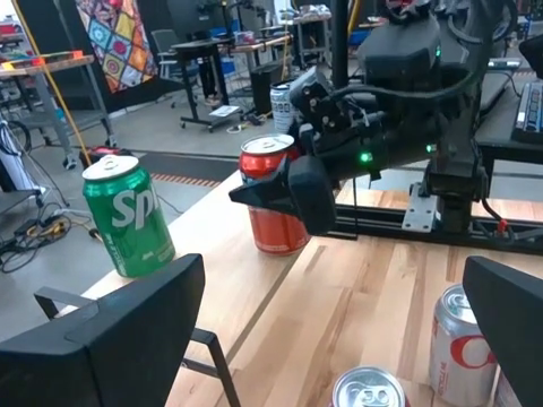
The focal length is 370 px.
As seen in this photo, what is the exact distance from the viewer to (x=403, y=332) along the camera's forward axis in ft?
1.516

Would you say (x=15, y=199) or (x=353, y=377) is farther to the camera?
(x=15, y=199)

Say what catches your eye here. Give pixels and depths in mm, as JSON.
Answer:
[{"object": "can", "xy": [274, 209], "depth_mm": 356}]

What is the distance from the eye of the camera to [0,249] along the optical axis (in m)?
2.567

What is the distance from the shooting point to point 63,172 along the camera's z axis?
3.773 m

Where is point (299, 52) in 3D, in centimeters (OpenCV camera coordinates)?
(42.1, -223.8, 542.5)

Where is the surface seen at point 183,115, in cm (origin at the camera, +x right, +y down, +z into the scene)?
(-115.2, -116.5, 498.9)

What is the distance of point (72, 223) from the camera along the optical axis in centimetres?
281.3

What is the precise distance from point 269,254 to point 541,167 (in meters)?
2.864

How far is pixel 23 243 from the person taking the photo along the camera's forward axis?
2.629 meters

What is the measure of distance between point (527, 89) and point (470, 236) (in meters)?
0.695

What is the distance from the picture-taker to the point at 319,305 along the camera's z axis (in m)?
0.532

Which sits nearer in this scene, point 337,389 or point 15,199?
point 337,389

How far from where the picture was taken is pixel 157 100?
5.992 metres

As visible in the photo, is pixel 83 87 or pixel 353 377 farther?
pixel 83 87

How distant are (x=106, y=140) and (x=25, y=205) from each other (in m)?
1.328

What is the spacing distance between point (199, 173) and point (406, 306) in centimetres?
292.0

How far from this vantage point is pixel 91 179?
35.8 cm
